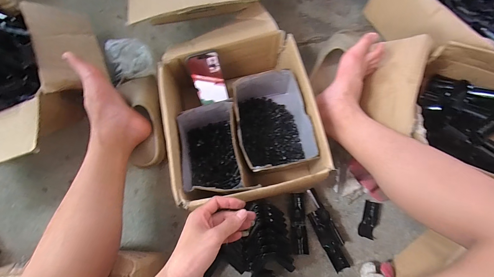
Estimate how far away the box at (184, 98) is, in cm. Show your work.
Endpoints: (164, 133), (318, 110)
True size ≈ 35.6 cm
Apparent size = sqrt((318 - 164)^2 + (133 - 110)^2) = 156 px
Focal length ≈ 230 px
Depth = focal length * true size / apparent size = 230 * 35.6 / 156 = 52.5 cm
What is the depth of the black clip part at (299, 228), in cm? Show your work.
Endpoints: (295, 193), (301, 254)
True size ≈ 13.9 cm
Apparent size = sqrt((301 - 295)^2 + (254 - 193)^2) = 61 px
Depth = focal length * true size / apparent size = 230 * 13.9 / 61 = 52.4 cm
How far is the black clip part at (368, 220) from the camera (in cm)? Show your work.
Endpoints: (375, 201), (364, 237)
True size ≈ 8.4 cm
Apparent size = sqrt((375 - 364)^2 + (237 - 201)^2) = 38 px
Depth = focal length * true size / apparent size = 230 * 8.4 / 38 = 50.8 cm
